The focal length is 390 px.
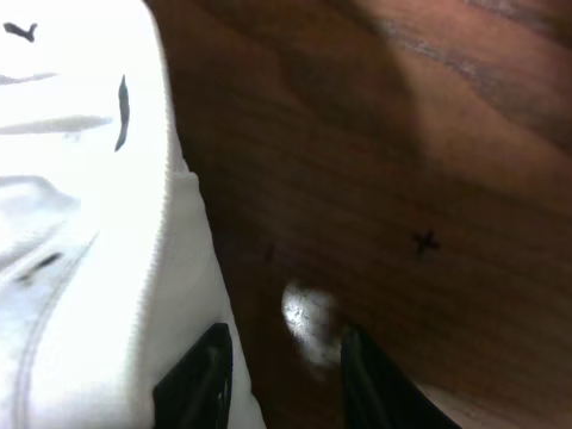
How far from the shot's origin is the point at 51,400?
87 millimetres

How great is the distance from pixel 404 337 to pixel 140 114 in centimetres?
8.7

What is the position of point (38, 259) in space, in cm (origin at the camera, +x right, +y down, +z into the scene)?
(-7.5, 1.4, 11.7)

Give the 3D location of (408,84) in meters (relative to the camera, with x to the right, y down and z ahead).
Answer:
(0.027, -0.029, 0.086)

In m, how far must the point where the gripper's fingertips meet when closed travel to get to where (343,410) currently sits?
0.021

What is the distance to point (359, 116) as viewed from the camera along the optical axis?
0.090 metres

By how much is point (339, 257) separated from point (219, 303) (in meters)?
0.035

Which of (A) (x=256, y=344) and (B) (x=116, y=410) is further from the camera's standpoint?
(A) (x=256, y=344)

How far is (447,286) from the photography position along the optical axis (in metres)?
0.089

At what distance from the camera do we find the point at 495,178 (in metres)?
0.083

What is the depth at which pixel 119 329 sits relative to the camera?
0.297ft

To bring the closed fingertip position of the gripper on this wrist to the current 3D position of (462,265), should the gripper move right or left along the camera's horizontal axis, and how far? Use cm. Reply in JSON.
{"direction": "right", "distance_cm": 4.0}

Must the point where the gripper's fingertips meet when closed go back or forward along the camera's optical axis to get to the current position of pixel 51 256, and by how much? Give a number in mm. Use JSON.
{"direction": "forward", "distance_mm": 20}

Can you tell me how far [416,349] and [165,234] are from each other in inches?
2.66

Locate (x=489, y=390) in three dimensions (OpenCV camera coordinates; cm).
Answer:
(4.7, 4.1, 8.9)

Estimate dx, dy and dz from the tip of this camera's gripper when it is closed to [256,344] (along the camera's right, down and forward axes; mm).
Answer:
(-8, 1, 9)

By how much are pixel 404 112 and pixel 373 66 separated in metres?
0.013

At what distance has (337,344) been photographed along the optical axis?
0.321 ft

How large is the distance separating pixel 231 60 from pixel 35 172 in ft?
0.220

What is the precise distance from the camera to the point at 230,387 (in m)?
0.094

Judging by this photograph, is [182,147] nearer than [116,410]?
No

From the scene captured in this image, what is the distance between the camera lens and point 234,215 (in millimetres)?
102

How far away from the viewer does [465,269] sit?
0.087 m
